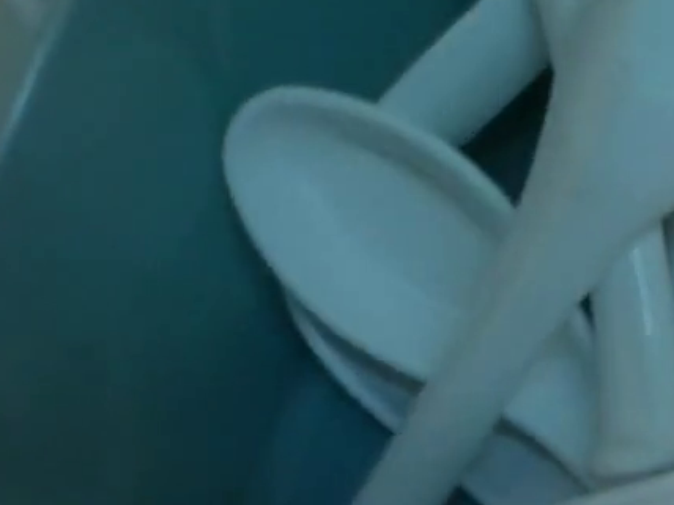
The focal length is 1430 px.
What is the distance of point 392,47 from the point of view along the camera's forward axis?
251mm

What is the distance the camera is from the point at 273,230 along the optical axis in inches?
9.11

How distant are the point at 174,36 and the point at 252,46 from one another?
16mm

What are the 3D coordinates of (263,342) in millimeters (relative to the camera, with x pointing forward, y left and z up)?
(258, 13, -16)

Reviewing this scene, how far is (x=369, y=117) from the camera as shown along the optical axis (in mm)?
219

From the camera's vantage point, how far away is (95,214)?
8.68 inches

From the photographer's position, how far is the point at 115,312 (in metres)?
0.230

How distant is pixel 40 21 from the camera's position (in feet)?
0.671

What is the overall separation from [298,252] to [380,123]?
0.027m

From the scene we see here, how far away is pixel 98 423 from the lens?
0.235 meters

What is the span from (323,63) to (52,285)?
0.059 metres

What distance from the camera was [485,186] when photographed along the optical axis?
0.698ft

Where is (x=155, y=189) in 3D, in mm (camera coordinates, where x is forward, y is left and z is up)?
(228, 28, 10)

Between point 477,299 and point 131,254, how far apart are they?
5.6 centimetres

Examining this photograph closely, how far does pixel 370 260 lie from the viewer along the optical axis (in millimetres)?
226

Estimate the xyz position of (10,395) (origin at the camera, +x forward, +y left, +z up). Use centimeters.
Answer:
(21.8, 4.8, -2.1)

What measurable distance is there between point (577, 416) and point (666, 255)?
0.094 feet

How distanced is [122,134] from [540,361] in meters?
0.072
